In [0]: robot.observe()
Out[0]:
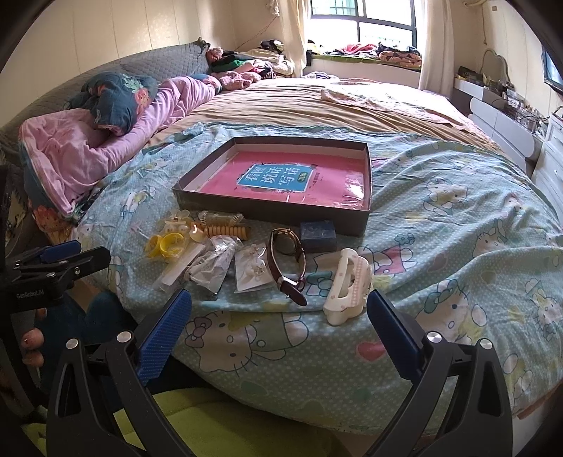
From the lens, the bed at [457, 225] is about 9.9 inches away.
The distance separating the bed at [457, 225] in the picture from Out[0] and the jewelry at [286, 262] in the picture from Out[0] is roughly 10.7 inches.
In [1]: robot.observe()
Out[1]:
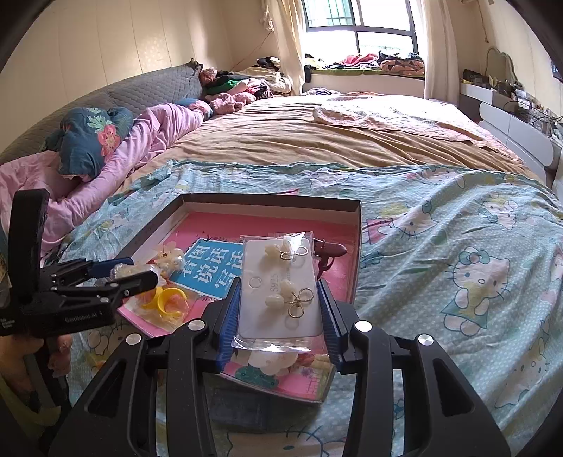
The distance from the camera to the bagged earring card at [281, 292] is 4.3 inches.
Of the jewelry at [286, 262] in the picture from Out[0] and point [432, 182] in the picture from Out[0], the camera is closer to the jewelry at [286, 262] in the picture from Out[0].
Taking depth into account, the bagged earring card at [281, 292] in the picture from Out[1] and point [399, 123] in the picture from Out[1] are 30.0 inches apart.
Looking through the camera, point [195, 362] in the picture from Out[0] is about 8.0 inches away.
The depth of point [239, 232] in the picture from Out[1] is 11.9 inches.
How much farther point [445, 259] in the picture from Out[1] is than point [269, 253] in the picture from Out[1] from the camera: 2.4 inches.
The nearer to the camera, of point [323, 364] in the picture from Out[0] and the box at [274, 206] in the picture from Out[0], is point [323, 364] in the picture from Out[0].
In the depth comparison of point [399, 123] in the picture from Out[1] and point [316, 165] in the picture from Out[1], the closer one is point [316, 165] in the picture from Out[1].
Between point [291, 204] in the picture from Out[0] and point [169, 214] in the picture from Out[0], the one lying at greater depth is point [169, 214] in the picture from Out[0].
